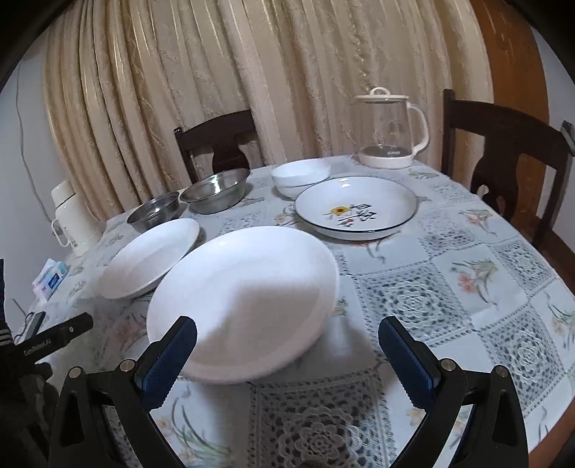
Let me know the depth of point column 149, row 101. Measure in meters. Its depth is about 0.64 meters.
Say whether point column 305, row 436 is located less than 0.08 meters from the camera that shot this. no
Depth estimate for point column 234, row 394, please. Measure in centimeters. 15 centimeters, roughly.
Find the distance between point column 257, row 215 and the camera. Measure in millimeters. Depth: 380 millimeters.
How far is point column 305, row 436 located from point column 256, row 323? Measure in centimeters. About 11 centimeters.
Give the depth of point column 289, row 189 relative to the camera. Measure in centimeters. It's roughly 37 centimeters from the lens.
